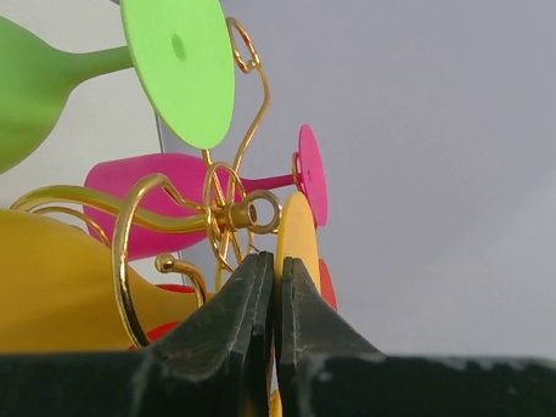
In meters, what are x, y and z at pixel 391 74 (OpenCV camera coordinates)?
(0.190, -0.225, 0.791)

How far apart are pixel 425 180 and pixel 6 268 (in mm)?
725

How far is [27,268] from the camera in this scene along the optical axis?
0.162 metres

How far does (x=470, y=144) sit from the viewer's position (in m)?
0.773

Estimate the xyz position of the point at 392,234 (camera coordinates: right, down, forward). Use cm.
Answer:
(19.9, 4.4, 82.1)

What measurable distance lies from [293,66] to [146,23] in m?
0.714

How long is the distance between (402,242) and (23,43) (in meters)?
0.718

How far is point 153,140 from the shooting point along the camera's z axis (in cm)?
80.5

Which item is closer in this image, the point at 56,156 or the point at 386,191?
the point at 56,156

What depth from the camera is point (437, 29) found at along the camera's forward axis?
0.765 m

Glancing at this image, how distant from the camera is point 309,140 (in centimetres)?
34.6

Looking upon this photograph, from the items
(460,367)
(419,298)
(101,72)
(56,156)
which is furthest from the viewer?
(419,298)

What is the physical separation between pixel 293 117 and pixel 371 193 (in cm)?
19.2

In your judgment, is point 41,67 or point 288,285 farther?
point 41,67

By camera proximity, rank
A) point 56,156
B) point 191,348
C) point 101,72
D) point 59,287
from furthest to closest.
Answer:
point 56,156 > point 101,72 > point 59,287 > point 191,348

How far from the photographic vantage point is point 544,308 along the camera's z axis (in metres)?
0.775

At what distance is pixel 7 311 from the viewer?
153mm

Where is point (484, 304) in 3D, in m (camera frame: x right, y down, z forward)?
(0.354, 0.165, 0.797)

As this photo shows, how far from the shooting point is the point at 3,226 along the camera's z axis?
0.560ft

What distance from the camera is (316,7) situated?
0.811 metres

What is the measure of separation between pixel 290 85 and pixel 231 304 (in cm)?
77.4

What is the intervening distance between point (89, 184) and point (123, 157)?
37.7 cm

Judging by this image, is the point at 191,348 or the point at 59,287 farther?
the point at 59,287
